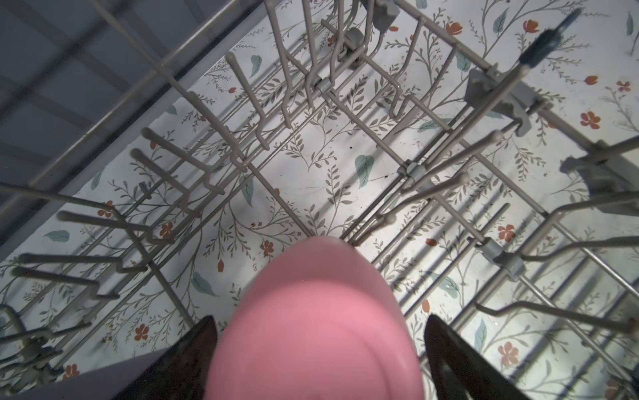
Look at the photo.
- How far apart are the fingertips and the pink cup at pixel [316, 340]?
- roughly 3.8 cm
